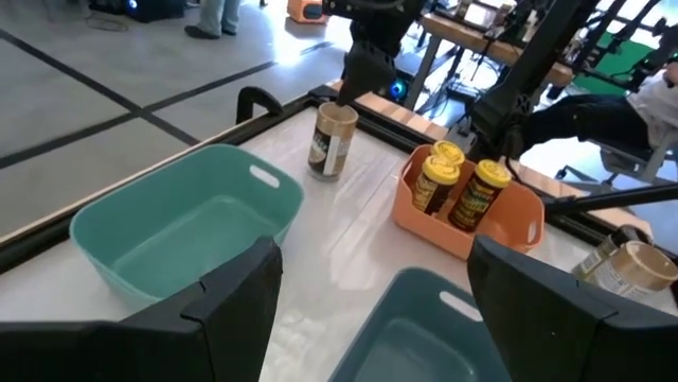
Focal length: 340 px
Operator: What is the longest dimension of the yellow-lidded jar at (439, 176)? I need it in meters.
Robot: 0.077 m.
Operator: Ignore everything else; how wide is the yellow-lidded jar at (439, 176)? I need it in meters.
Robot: 0.043 m.
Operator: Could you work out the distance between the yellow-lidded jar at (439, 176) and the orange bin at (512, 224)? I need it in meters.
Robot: 0.185 m.
